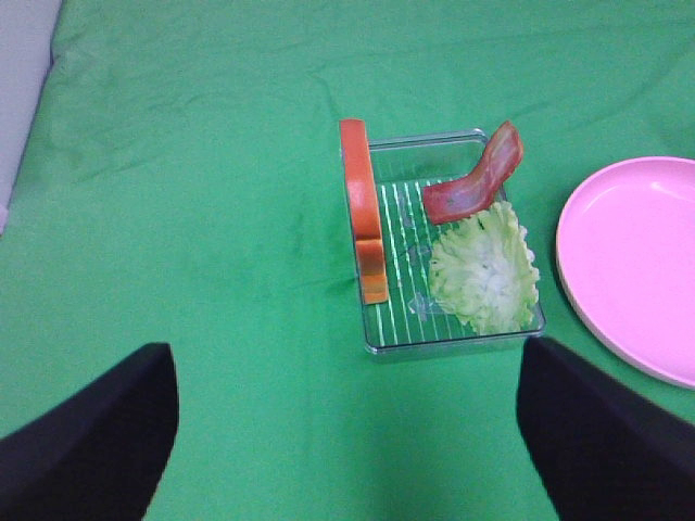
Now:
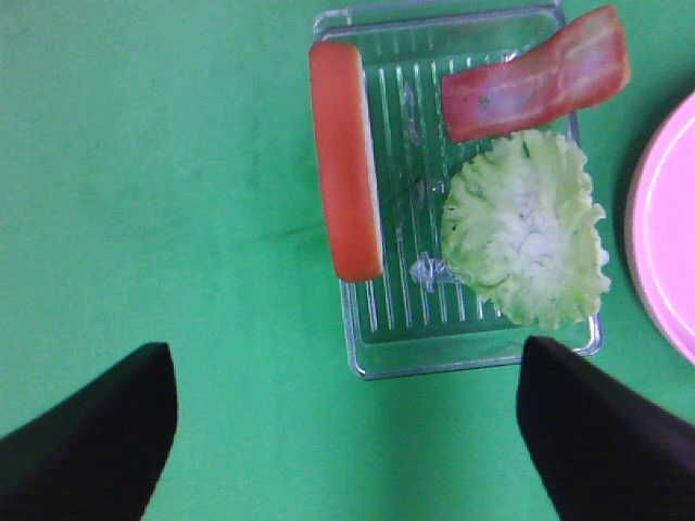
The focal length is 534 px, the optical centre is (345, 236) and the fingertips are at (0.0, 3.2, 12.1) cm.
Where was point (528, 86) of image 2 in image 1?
[477, 187]
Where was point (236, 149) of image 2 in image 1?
[286, 231]
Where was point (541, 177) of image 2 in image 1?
[492, 237]
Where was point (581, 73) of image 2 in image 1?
[500, 161]
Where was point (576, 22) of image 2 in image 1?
[493, 136]
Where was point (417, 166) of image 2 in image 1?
[409, 239]
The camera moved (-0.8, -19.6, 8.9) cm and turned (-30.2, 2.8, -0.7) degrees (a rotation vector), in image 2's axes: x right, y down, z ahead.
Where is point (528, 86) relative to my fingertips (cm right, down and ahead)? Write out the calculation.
Same point in image 1: (477, 187)
Lens distortion: small
Without the rotation = (477, 187) rotated by (30.2, -2.8, 0.7) degrees = (477, -139)
Disparity in y = -139 − 86 = -225 px
Pixels from centre = -139 − 236 = -375 px
Depth = (focal length × move down − pixels from centre × move ahead) / disparity = (534 × (-19.6) − (-375) × 8.9) / (-225) = (-10466.4 − (-3337.5)) / (-225) = -7128.9 / (-225) = 31.7 cm
Right of the camera = (x − centre x) × depth / focal length = (528 − 345) × 31.7 / 534 = 10.9 cm
Down from the camera = (y − centre y) × depth / focal length = (86 − 236) × 31.7 / 534 = -8.9 cm
Offset = (right, down, depth) − fingertips = (10.9, -8.9, 31.7) − (0.0, 3.2, 12.1) = (10.9, -12.1, 19.6) cm
Between the fingers? no
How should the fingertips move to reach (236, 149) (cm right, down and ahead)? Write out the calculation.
Same point in image 1: (286, 231)
Lens distortion: small
Without the rotation = (286, 231) rotated by (30.2, -2.8, 0.7) degrees = (249, -84)
Disparity in y = -84 − 149 = -233 px
Pixels from centre = -84 − 236 = -320 px
Depth = (focal length × move down − pixels from centre × move ahead) / disparity = (534 × (-19.6) − (-320) × 8.9) / (-233) = (-10466.4 − (-2848)) / (-233) = -7618.4 / (-233) = 32.7 cm
Right of the camera = (x − centre x) × depth / focal length = (236 − 345) × 32.7 / 534 = -6.7 cm
Down from the camera = (y − centre y) × depth / focal length = (149 − 236) × 32.7 / 534 = -5.3 cm
Offset = (right, down, depth) − fingertips = (-6.7, -5.3, 32.7) − (0.0, 3.2, 12.1) = (-6.7, -8.5, 20.6) cm
Between the fingers? no
